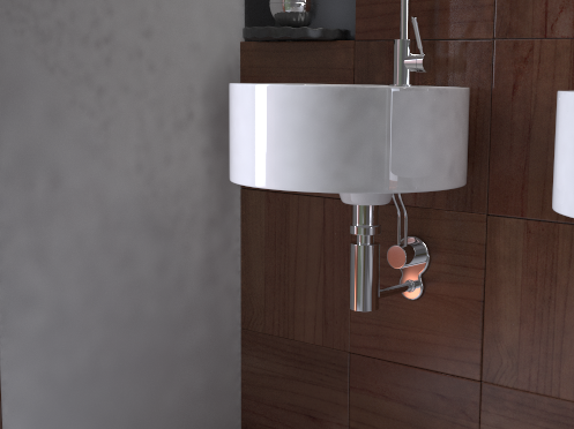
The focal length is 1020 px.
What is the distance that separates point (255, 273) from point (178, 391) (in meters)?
0.30

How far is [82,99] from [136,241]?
0.31 metres

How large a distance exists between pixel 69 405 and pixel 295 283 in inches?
20.6

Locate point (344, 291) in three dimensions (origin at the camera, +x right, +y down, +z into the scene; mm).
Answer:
(119, 158, 2102)

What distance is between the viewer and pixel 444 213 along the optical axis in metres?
1.92

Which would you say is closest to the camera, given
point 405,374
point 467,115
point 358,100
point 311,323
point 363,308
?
point 358,100

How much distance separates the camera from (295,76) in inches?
84.1

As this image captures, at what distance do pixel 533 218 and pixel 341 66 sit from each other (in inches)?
20.3

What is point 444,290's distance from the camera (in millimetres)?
1935

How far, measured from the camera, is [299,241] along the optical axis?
217 centimetres

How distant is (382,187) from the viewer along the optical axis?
1.60 m

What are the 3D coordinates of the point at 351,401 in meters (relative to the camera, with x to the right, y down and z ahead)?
(0.13, 0.39, 2.12)

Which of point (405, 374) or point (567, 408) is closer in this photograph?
point (567, 408)

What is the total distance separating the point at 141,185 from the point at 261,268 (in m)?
0.35

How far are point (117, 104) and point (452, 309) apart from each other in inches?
29.6

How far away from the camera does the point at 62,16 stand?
6.22 feet

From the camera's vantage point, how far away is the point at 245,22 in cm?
224

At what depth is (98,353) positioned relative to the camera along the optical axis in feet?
6.64

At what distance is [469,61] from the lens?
1853mm

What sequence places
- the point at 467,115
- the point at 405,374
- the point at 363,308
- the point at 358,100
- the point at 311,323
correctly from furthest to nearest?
the point at 311,323 → the point at 405,374 → the point at 363,308 → the point at 467,115 → the point at 358,100

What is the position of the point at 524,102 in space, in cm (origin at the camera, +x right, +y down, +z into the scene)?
(42, -20, 178)

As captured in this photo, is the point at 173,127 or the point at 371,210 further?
the point at 173,127

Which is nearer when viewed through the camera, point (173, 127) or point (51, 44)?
point (51, 44)
